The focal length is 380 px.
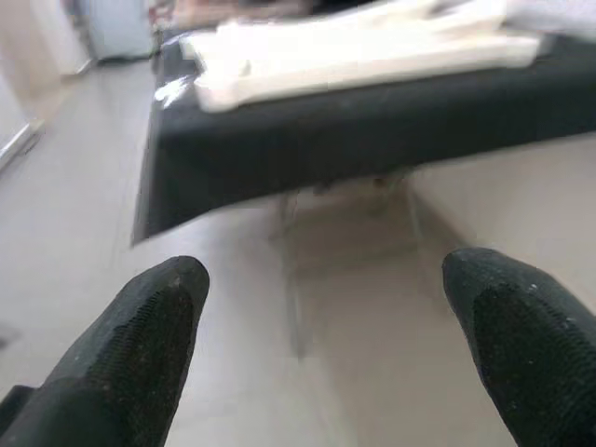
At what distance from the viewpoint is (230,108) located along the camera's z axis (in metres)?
0.53

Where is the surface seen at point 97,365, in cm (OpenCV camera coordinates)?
(-3.3, 2.3, 6.0)

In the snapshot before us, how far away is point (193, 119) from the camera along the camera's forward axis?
1.649 ft

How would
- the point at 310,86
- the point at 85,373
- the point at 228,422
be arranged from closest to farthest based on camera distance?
the point at 85,373, the point at 310,86, the point at 228,422

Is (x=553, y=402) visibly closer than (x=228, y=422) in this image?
Yes

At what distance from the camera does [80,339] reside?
0.07 metres

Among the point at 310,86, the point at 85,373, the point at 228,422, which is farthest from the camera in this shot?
the point at 228,422

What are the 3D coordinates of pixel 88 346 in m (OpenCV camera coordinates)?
(-0.036, 0.021, 0.064)

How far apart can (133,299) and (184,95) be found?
0.55 m

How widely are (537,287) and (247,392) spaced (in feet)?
3.19

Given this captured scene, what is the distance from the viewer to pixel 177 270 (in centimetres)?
8.6

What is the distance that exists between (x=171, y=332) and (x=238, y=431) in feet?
3.00

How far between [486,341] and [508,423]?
0.01 metres

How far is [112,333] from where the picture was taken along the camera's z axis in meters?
0.07

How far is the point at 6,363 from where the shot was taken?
0.99 meters

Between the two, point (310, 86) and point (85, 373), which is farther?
point (310, 86)

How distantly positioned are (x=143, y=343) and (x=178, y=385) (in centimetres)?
1.8

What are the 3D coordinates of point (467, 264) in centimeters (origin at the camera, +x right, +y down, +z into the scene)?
(3.8, 1.0, 8.8)

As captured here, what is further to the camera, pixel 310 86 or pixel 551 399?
pixel 310 86

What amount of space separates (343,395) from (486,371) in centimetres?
92.9

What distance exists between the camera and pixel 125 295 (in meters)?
0.08

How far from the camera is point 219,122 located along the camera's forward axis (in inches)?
19.84

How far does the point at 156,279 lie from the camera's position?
0.08 meters
